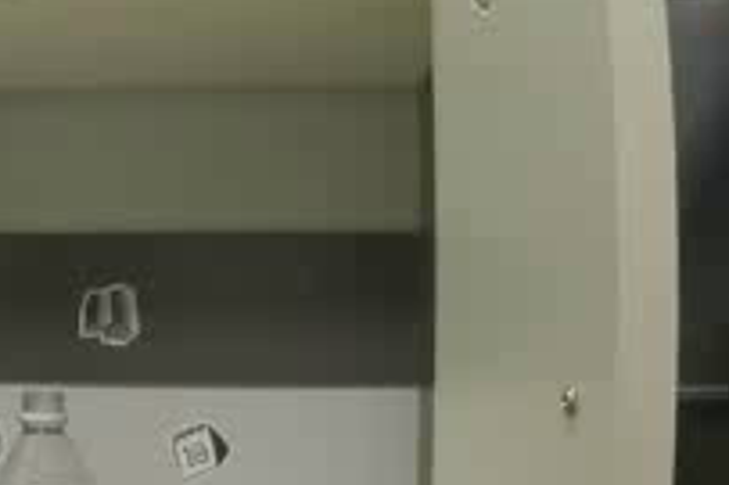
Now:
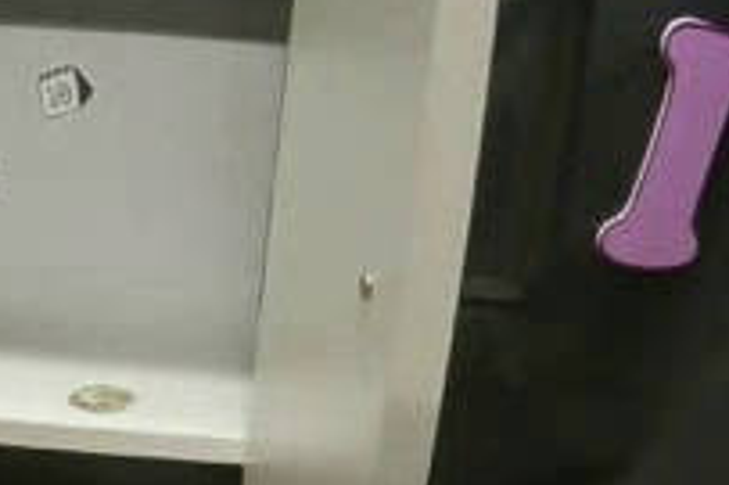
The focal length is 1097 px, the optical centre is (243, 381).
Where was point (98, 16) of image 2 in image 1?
[229, 371]
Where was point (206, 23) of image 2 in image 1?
[341, 372]
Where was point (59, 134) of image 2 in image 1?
out of view
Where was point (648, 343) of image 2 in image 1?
out of view
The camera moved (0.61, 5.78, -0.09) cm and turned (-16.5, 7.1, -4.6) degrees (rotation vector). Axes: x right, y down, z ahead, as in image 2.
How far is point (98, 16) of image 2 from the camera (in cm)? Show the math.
Match in image 1: (229, 371)
Lens distortion: too large to triangulate
Depth ≈ 67.9 cm
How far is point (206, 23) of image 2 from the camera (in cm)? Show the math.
Match in image 1: (341, 372)
Lens distortion: too large to triangulate
Depth ≈ 68.4 cm
